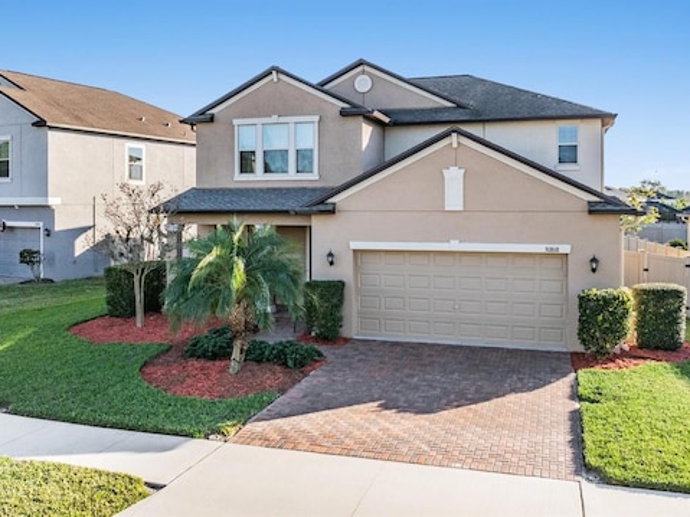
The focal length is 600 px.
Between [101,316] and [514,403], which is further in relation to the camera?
[101,316]

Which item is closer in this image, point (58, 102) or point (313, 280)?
point (313, 280)

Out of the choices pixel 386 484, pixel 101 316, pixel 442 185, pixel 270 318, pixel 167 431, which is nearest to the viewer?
pixel 386 484

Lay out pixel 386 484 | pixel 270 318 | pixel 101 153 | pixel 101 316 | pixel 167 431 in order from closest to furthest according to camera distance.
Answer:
1. pixel 386 484
2. pixel 167 431
3. pixel 270 318
4. pixel 101 316
5. pixel 101 153

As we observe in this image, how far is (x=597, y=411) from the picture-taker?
910cm

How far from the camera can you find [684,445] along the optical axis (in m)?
7.68

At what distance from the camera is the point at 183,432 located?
8.50m

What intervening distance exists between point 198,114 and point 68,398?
10597 mm

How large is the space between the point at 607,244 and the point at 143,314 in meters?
11.4

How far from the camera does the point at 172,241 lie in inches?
711

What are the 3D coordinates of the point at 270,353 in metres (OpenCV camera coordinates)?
(-1.50, 1.90, 12.11)

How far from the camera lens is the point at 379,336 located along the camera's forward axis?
14.7 metres

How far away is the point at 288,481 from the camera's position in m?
6.95

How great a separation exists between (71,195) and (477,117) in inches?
657

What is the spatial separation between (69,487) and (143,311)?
9523 millimetres

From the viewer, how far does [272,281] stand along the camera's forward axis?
11.5 m

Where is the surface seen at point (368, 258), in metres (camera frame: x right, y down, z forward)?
(0.57, 0.00, 14.88)

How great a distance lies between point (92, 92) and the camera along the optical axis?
2927 centimetres

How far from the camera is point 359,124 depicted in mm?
17268

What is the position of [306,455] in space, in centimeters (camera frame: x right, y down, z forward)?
(-50, 252, 773)

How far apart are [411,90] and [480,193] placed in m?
7.57

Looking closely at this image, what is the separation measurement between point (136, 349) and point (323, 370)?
14.1ft

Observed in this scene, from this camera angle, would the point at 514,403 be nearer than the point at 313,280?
Yes
